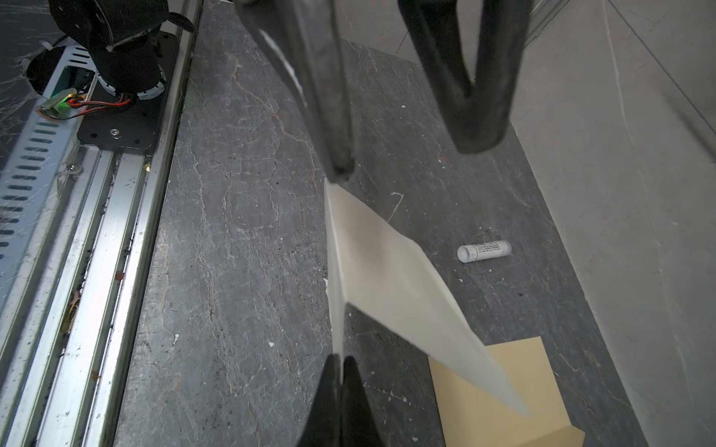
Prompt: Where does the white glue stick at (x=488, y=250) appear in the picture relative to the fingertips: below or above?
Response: Above

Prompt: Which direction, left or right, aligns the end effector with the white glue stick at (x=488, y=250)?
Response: Right

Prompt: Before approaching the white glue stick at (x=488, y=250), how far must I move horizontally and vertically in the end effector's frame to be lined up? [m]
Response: Right by 0.238 m, down by 0.128 m

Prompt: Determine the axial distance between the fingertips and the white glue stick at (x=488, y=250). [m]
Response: 0.274 m

